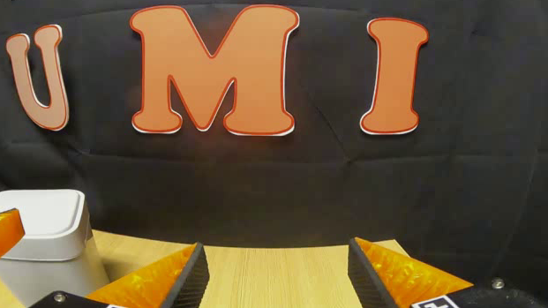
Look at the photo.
**Question:** Does the point at <403, 76> lie beyond 9 inches of the camera?
**Answer:** Yes.

**Question:** Does the point at <246, 189> lie beyond 40 inches of the camera?
**Answer:** No.

**Question:** Does the point at <397, 130> lie beyond 10 inches of the camera?
**Answer:** Yes.

**Question:** Does the point at <216, 41> lie beyond 50 inches of the camera?
**Answer:** No.

**Question:** Does the point at <65, 129> lie beyond 40 inches of the camera?
**Answer:** No.

